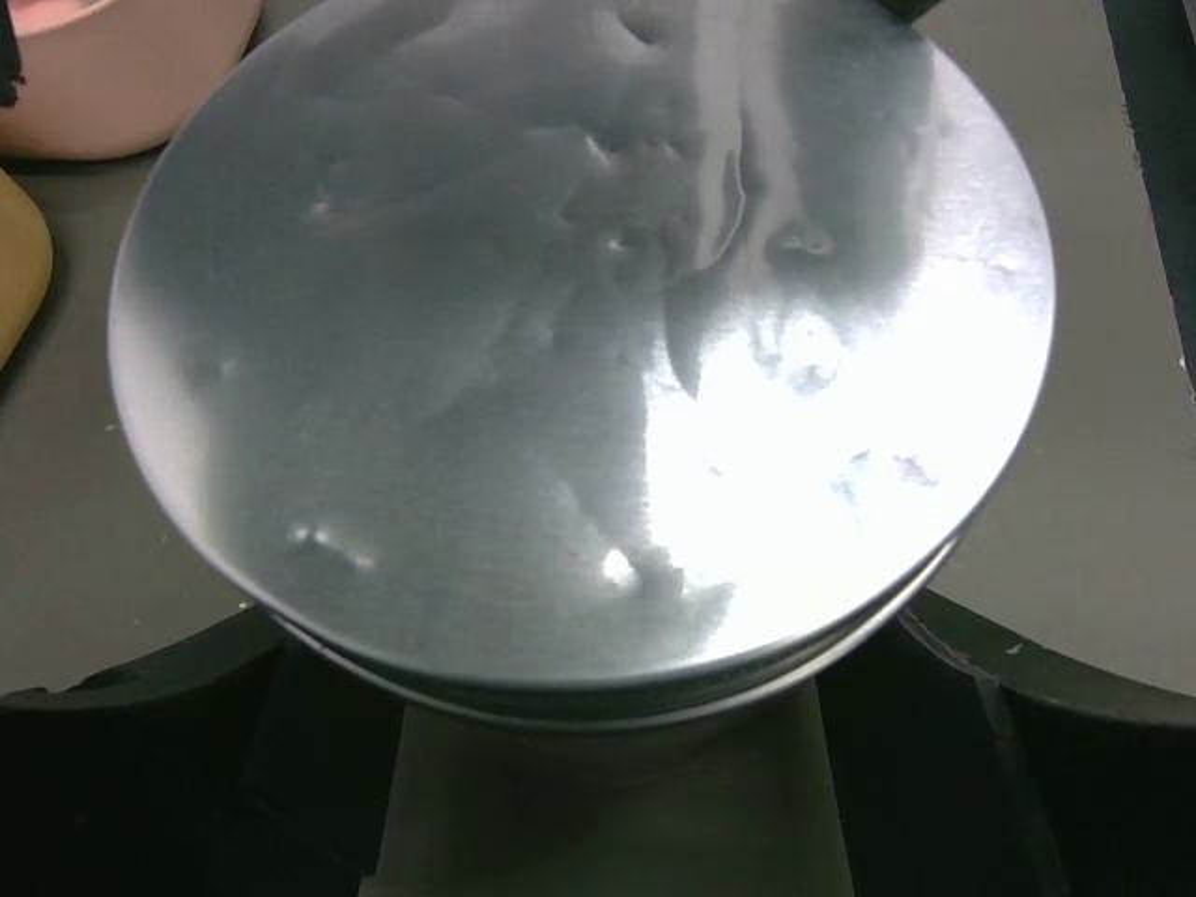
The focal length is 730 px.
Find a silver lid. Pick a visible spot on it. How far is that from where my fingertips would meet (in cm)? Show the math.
Where the fingertips would meet: at (612, 544), depth ~ 14.9 cm
Silver lid: at (574, 344), depth ~ 6.3 cm
Ahead = object depth - fingertip depth = 6.3 - 14.9 = -8.6 cm
Right of the fingertips ~ -0.4 cm
Down from the fingertips ~ -2.8 cm
Total distance = sqrt(ahead**2 + right**2 + down**2) = sqrt((-8.6)**2 + (-0.4)**2 + (-2.8)**2) = 9.1 cm
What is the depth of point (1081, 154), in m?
0.200
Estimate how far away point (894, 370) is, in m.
0.061
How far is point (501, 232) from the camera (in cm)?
6.7
